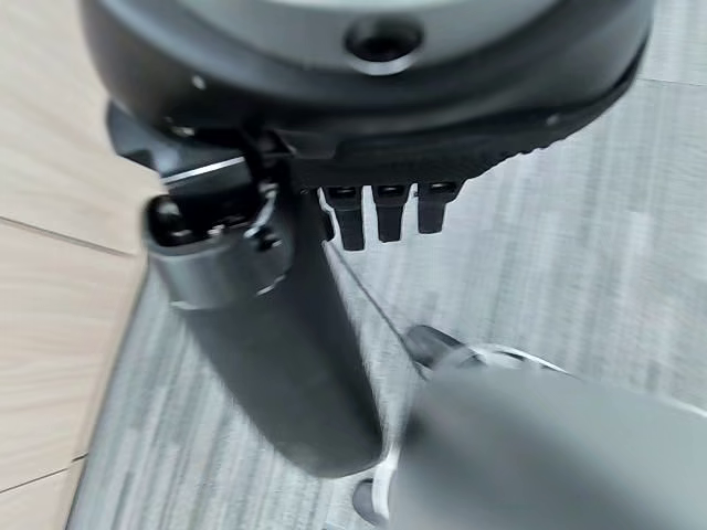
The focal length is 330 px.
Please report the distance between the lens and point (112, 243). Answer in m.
Around 0.620 m

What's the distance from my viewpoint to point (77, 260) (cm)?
Around 56.5 cm

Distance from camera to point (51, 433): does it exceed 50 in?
No

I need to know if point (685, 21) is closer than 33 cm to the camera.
No

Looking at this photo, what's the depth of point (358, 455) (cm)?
Around 11.2 cm

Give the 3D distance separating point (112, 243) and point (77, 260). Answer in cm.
Around 6.7 cm

